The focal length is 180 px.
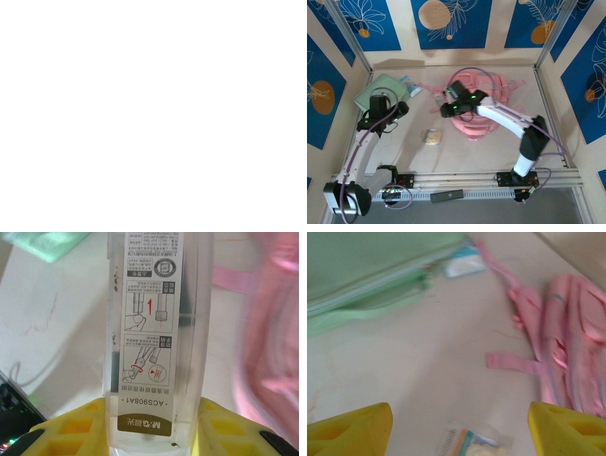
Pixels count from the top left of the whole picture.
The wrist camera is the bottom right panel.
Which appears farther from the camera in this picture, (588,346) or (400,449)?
(588,346)

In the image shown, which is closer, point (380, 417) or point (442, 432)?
point (380, 417)

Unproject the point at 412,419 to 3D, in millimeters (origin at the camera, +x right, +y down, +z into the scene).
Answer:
(-59, 102, 246)

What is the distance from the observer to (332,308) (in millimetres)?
168

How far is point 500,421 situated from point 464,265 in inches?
10.75

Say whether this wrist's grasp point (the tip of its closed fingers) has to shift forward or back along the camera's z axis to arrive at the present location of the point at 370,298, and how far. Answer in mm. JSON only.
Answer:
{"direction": "forward", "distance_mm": 93}

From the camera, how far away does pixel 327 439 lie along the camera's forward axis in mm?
66

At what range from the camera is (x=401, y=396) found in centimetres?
24.5

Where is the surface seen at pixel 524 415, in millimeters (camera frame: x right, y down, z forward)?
(124, 130, 331)

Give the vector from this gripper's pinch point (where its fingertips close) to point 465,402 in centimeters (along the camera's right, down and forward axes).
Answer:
(1.1, 5.7, 19.0)

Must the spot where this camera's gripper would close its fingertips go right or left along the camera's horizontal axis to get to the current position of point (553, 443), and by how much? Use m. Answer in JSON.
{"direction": "right", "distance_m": 0.036}

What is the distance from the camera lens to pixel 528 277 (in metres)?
0.408

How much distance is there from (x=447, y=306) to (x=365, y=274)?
150mm

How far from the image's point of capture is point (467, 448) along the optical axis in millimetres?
271

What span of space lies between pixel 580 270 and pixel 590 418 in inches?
23.63

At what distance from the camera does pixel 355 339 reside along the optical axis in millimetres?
233

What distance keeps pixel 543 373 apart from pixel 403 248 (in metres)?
0.304

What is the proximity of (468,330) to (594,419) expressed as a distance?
0.248 m

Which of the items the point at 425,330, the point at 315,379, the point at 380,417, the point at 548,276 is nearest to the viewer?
the point at 380,417

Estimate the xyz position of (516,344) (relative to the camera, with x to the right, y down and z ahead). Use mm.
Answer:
(115, 1, 352)

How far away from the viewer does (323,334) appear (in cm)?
21.9

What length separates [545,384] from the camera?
33.0 cm

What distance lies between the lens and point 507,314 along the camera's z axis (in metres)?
0.356

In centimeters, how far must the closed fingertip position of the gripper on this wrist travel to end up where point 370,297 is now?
15.1

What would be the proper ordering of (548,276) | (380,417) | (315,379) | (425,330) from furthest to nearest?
(548,276) > (425,330) > (315,379) > (380,417)

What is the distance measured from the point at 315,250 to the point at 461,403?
24.6cm

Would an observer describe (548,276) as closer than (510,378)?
No
